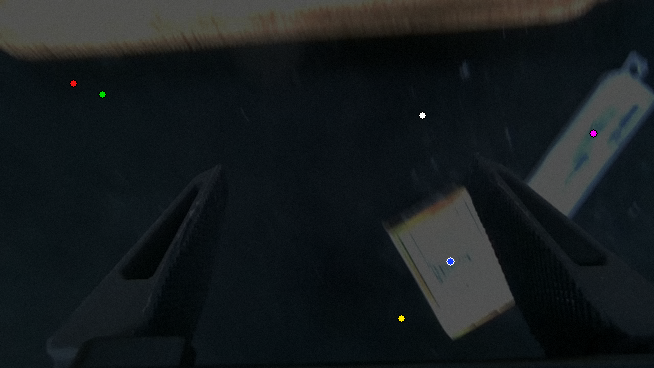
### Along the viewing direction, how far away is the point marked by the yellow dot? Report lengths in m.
roughly 0.26 metres

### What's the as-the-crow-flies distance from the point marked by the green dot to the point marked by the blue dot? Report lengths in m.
roughly 0.26 metres

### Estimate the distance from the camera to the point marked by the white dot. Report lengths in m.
roughly 0.23 metres

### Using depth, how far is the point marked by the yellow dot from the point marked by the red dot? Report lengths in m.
roughly 0.28 metres

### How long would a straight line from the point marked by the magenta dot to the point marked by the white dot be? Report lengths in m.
roughly 0.13 metres

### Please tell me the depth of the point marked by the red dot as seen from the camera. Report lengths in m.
roughly 0.21 metres

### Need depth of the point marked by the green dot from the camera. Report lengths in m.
roughly 0.21 metres

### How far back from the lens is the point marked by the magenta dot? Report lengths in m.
roughly 0.24 metres

